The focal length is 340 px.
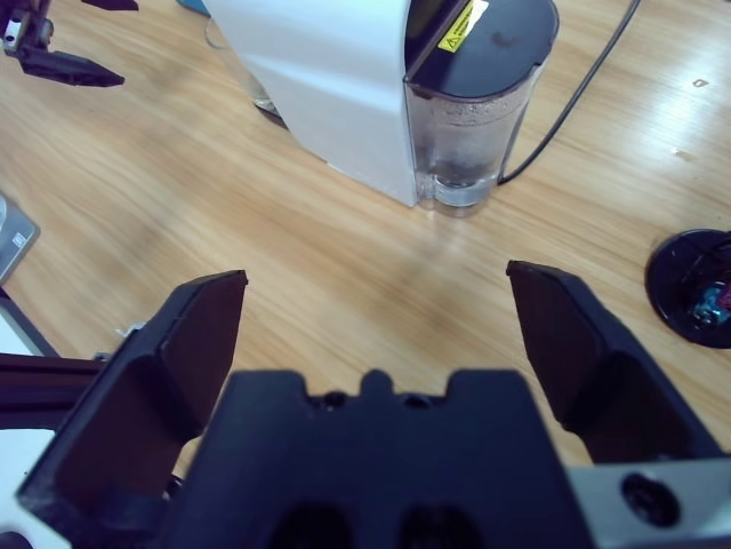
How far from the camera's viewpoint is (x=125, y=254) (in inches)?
17.14

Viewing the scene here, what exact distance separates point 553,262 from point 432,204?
0.445ft

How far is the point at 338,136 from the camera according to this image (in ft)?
1.08

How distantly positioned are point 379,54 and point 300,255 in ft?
0.74

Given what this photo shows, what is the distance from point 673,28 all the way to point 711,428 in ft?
1.45

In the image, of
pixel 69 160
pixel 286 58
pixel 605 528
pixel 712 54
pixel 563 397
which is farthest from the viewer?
pixel 69 160

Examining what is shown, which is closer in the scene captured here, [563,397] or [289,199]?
[563,397]

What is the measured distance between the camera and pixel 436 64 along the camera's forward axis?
8.52 inches

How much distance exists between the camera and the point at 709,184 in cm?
32.8

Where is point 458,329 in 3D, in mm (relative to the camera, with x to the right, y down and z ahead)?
(83, 40, 338)

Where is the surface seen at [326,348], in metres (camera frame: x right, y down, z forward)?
(-0.051, 0.061, 0.357)

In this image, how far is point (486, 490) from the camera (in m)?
0.04

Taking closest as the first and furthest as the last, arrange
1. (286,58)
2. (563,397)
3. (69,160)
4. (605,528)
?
(605,528), (563,397), (286,58), (69,160)

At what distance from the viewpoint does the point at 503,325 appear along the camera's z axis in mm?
332

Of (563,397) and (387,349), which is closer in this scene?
(563,397)

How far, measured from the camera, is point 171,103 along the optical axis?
488 mm

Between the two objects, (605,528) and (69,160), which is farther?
(69,160)

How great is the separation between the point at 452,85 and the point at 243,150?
1.064 ft

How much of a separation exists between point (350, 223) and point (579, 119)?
0.910 feet

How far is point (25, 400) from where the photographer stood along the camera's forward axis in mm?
242

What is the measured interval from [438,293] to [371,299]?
2.75 inches

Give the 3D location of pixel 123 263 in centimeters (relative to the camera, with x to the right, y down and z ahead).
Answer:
(-32.2, -3.4, 43.3)

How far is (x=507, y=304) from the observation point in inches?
13.22
